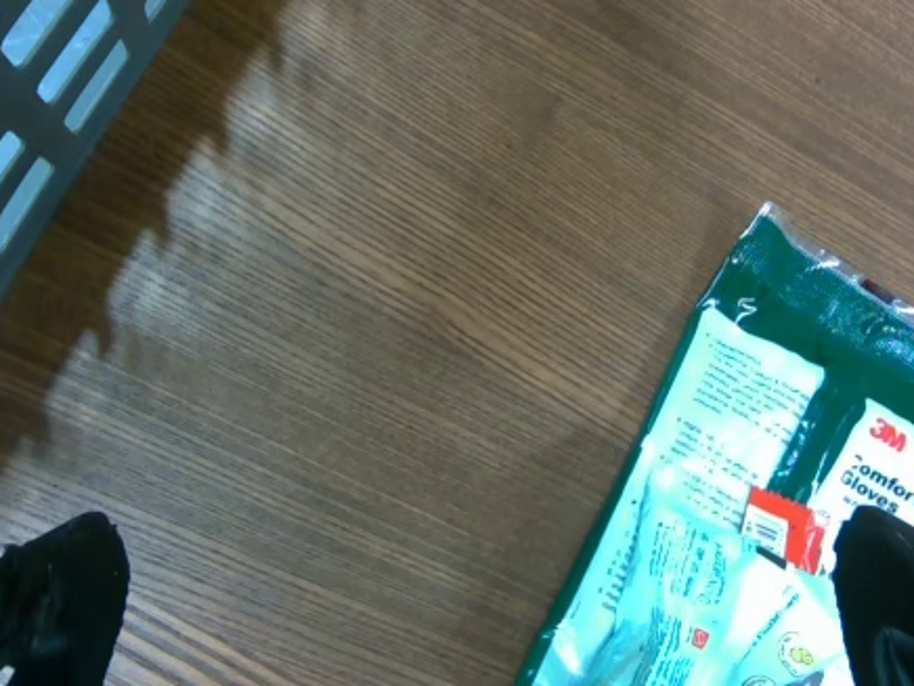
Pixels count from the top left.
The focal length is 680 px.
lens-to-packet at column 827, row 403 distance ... 25.6 centimeters
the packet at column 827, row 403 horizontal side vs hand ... Right
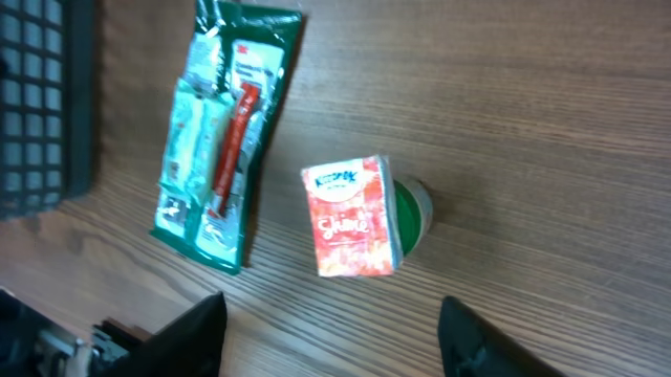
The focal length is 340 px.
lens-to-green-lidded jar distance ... 23.5 centimeters
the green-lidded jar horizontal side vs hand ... Right
